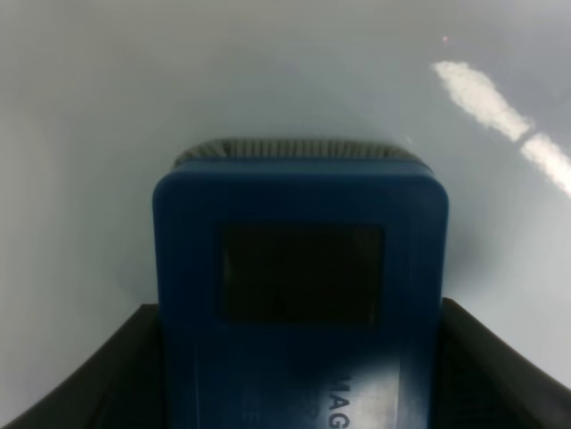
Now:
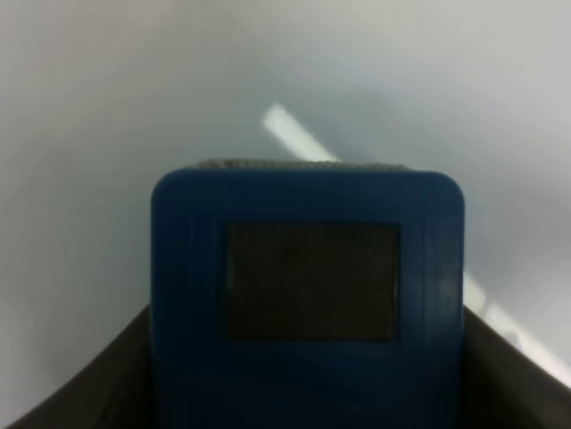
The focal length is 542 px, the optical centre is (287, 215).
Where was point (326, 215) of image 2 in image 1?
moved
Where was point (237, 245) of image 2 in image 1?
moved
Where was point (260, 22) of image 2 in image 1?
out of view
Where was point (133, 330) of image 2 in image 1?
on the gripper
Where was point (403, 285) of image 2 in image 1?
moved
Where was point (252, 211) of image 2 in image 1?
moved
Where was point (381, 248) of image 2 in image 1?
moved
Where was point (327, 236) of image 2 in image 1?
moved
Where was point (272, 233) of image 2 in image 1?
moved
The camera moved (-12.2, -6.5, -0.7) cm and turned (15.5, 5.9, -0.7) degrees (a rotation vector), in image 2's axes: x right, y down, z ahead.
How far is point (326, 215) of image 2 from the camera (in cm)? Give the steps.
In image 1: it moved, so can't triangulate
Depth by eye ≈ 9.2 cm
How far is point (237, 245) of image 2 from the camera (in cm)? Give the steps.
In image 1: it moved, so can't triangulate
Depth by eye ≈ 9.2 cm
